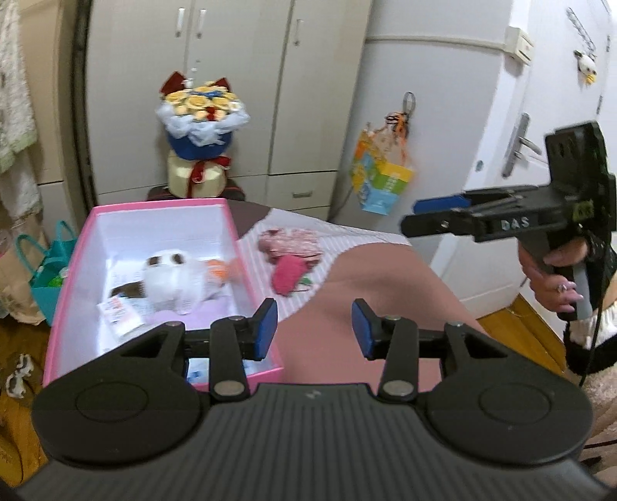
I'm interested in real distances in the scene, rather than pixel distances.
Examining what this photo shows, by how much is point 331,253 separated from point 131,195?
823 millimetres

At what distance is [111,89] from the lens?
0.67 meters

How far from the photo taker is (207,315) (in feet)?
0.96

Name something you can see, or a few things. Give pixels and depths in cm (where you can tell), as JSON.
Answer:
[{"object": "pink plush strawberry", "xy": [289, 274], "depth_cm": 40.6}, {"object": "teal bag", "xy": [46, 278]}, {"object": "pink box", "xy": [231, 227], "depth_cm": 35.7}, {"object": "orange ball", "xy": [220, 270]}, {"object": "tissue pack", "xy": [120, 312], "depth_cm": 29.1}, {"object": "colourful paper bag", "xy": [382, 181], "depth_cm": 89.0}]

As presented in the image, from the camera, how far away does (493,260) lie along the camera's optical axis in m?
1.03

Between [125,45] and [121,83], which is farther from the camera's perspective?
[121,83]

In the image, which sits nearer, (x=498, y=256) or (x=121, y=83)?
(x=121, y=83)

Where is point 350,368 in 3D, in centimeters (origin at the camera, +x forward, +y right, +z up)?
(33.6, 4.9, -16.5)

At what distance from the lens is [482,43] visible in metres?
0.55

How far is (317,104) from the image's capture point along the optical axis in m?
1.07

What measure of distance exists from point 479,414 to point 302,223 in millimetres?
615

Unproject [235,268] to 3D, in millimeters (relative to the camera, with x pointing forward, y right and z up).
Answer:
(333, -90, -36)

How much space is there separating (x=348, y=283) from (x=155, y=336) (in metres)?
0.41

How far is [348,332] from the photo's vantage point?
1.267 feet

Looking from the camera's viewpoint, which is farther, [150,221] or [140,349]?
[150,221]

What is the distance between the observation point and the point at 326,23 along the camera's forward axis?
2.868 ft

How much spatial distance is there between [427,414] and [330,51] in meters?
1.19

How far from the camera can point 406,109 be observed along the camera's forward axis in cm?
90.0
